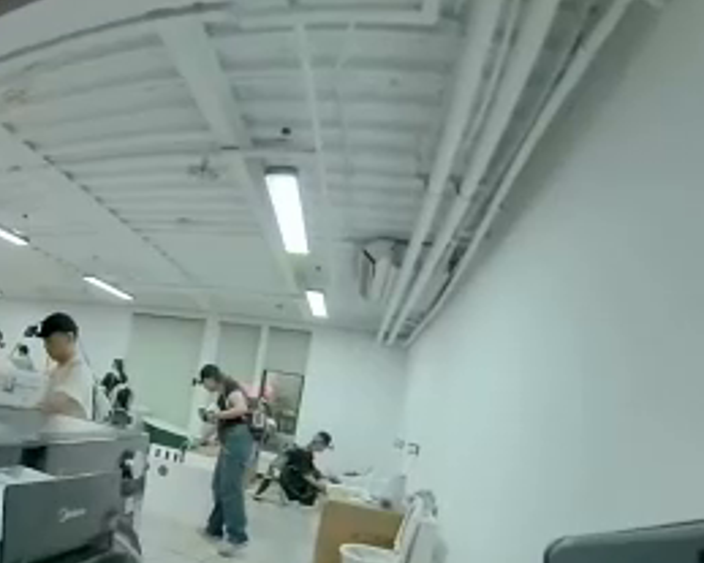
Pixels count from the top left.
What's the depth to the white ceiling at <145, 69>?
6 feet
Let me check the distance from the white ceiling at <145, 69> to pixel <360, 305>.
11 feet
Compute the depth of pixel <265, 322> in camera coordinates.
15 feet
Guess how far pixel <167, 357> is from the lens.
14 feet
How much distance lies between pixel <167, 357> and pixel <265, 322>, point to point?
4 feet
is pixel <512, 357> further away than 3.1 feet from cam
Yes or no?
Yes
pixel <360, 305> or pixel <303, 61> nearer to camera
Pixel <303, 61>
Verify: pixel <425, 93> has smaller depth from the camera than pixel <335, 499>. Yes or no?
Yes
